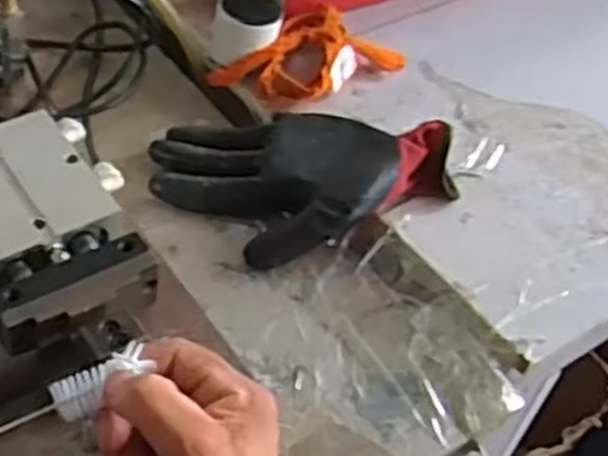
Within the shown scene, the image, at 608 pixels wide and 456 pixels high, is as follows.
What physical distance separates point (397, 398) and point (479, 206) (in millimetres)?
162

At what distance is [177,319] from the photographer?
1.803 ft

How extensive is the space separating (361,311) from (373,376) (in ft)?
0.154

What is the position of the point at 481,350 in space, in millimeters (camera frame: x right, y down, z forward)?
(105, 73, 557)

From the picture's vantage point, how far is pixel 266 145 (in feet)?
2.117

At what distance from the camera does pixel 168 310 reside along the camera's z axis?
55.3 cm

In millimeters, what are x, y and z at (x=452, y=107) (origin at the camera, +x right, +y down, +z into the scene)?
(113, -93, 710)

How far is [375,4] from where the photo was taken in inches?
31.46

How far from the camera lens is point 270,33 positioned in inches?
27.33

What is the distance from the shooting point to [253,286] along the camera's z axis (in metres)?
0.585

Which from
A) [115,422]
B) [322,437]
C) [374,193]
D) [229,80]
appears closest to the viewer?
[115,422]

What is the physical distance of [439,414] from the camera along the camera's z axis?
0.531 metres

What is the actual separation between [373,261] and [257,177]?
0.321ft

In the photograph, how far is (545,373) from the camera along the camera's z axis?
0.718m

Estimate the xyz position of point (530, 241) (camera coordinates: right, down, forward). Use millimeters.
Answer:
(149, 9, 619)

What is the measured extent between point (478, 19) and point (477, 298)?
0.341 meters

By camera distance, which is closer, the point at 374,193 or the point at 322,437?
the point at 322,437

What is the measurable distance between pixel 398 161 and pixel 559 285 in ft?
0.425

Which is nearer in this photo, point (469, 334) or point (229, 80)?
point (469, 334)

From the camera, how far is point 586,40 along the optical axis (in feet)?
2.707

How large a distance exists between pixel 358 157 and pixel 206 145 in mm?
110

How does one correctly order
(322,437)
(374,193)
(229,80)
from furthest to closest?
(229,80) > (374,193) > (322,437)

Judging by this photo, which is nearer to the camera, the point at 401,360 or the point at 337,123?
the point at 401,360
